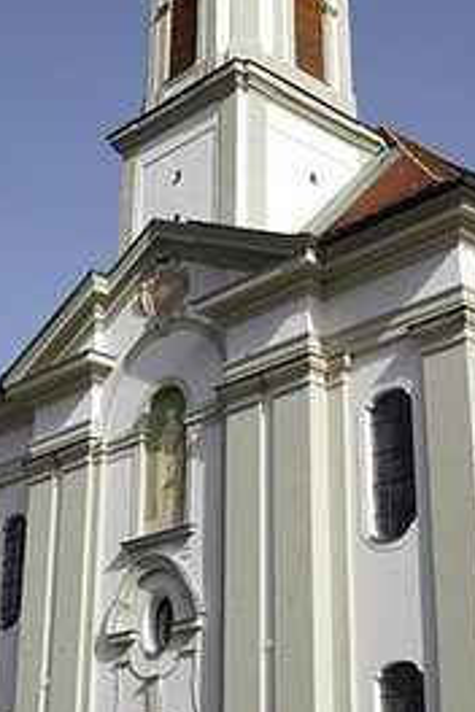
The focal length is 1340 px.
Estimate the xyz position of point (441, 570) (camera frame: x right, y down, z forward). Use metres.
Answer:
(3.23, 3.39, 21.47)

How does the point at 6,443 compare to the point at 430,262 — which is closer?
the point at 430,262

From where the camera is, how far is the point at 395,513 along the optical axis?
22938 mm

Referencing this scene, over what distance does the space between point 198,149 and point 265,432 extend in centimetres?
864

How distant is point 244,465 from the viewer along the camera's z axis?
25.0 m

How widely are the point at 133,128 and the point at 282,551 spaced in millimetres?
13169

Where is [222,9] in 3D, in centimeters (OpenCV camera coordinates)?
(-36, -834, 3201)

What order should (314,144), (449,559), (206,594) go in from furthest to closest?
(314,144)
(206,594)
(449,559)

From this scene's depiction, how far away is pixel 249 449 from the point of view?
2499 centimetres

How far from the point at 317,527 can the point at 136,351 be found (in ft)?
24.2

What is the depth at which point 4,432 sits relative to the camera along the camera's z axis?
109 ft

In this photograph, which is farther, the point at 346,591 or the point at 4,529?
the point at 4,529

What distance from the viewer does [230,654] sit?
24.0 metres

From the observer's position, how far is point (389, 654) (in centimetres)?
2205

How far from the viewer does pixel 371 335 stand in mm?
24086

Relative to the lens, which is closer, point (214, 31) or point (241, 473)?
point (241, 473)

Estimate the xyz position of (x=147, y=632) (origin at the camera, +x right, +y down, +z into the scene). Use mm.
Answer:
(-1773, 5413, 26542)

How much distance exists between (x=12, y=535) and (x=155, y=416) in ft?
19.8

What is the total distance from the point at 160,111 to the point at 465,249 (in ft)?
36.9

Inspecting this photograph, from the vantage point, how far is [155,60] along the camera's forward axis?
110 ft

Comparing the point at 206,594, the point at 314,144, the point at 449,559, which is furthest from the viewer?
the point at 314,144

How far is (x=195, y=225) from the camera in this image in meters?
27.9

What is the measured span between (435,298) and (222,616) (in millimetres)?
7005
